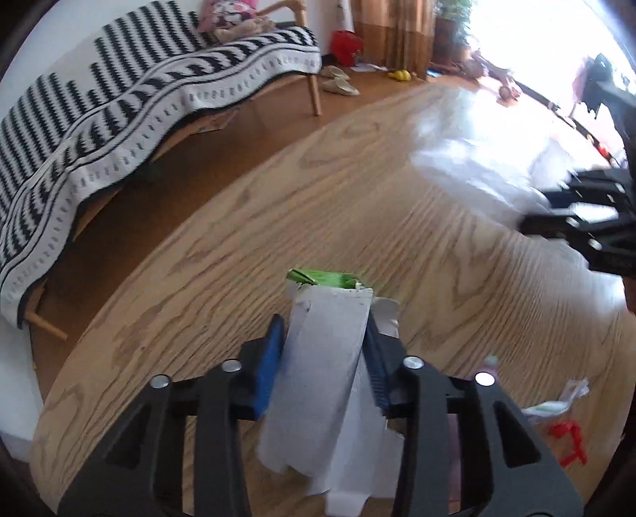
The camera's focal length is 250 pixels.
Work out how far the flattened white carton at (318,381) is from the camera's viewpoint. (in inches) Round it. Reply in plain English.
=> The z-distance from the camera to the flattened white carton at (318,381) is 4 in.
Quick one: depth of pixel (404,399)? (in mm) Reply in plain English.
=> Seen from the camera, pixel (404,399) lies at a depth of 64 mm.
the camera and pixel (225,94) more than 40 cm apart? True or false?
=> true
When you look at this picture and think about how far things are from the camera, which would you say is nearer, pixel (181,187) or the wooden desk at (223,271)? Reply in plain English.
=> For pixel (181,187) versus the wooden desk at (223,271), closer to the camera is the wooden desk at (223,271).
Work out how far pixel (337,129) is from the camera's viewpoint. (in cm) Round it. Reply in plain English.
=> The range from the camera to pixel (337,129) is 25 cm.
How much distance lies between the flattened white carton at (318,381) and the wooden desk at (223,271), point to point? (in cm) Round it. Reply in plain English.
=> Going straight from the flattened white carton at (318,381) to the wooden desk at (223,271) covers 11 cm.
